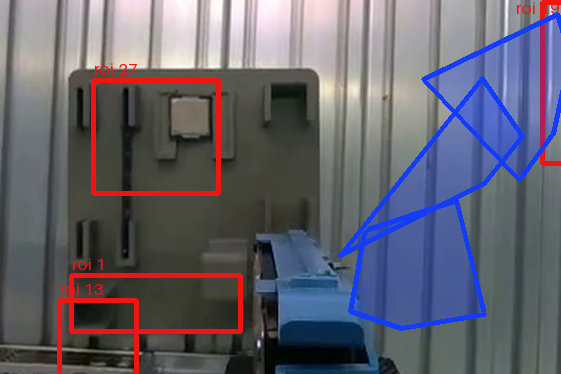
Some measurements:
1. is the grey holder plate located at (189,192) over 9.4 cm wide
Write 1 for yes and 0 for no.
1
